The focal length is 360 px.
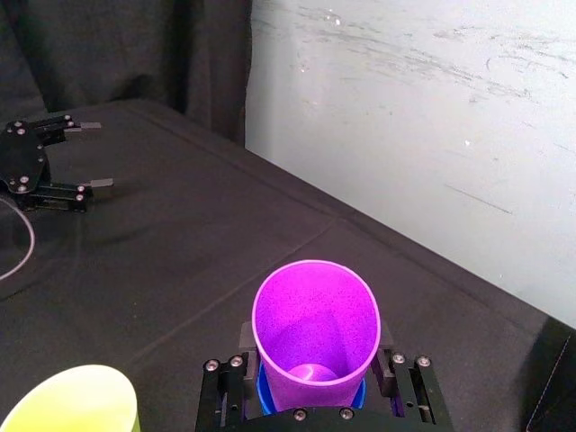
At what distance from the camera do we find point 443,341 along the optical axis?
0.330 meters

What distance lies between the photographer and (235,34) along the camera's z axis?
74.2 centimetres

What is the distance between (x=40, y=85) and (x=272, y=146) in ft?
1.751

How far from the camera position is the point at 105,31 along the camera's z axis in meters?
0.678

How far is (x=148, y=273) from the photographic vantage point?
0.374 metres

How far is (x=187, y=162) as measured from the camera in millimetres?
569

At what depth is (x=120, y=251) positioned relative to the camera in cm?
39.7

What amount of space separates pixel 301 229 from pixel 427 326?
186 mm

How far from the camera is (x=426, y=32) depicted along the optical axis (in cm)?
58.4

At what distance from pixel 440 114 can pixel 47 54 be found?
2.377 feet

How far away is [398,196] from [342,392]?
644 mm

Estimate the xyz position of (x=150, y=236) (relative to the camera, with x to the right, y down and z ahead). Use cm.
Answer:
(-16.8, 1.7, 42.2)

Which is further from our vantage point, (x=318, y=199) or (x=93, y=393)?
(x=318, y=199)

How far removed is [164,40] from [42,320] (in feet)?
2.053

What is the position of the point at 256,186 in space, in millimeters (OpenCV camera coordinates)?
(-52, -52, 525)

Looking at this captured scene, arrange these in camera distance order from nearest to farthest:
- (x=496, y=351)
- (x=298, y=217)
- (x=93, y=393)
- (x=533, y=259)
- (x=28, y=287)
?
1. (x=93, y=393)
2. (x=496, y=351)
3. (x=28, y=287)
4. (x=298, y=217)
5. (x=533, y=259)

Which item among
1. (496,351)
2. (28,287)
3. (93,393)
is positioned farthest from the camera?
(28,287)

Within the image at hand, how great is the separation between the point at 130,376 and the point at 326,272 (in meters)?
0.209

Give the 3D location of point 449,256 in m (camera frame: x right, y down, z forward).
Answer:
(0.318, 0.069, 0.711)

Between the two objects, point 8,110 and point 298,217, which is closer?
point 298,217

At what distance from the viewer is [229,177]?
21.22 inches

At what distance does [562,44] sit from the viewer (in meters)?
0.466

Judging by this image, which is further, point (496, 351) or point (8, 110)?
point (8, 110)
